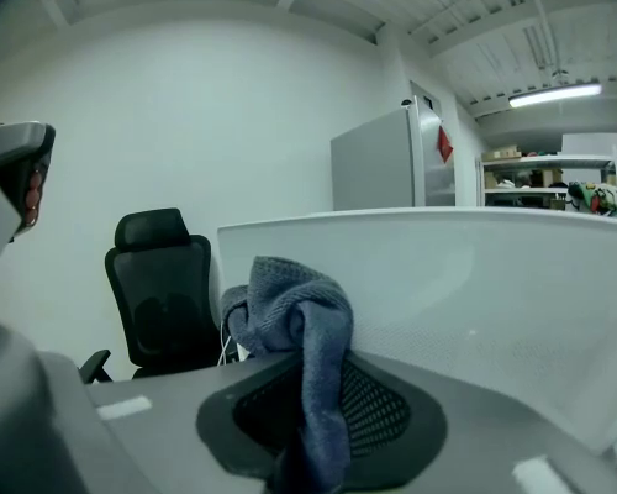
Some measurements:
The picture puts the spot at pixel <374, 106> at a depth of 124 centimeters.
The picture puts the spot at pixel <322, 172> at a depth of 114 centimeters.
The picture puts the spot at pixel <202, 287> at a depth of 84 centimeters.
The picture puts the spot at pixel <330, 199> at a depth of 118 centimeters.
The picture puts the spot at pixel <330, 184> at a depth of 117 centimeters.
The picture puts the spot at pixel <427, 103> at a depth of 118 centimeters.
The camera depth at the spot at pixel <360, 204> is 91 centimeters.
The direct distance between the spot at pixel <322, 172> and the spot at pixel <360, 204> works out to 38 centimeters.
